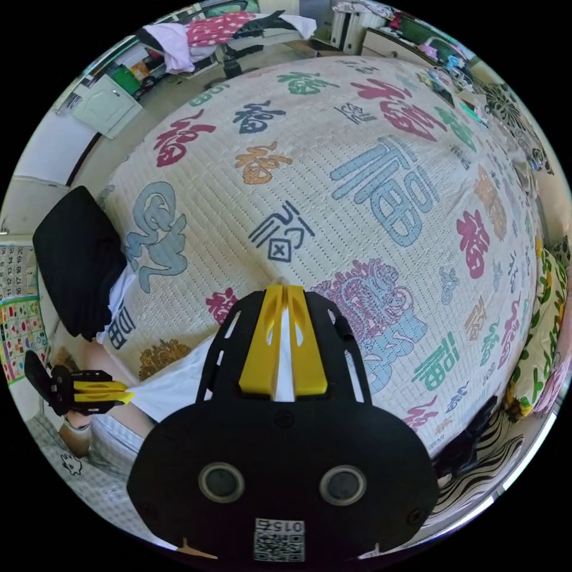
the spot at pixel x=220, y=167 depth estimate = 184 millimeters.
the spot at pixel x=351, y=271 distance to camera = 193 millimeters.
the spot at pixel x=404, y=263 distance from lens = 190 millimeters.
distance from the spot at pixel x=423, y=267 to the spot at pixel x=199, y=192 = 327 millimeters.
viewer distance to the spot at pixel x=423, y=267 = 190 millimeters.
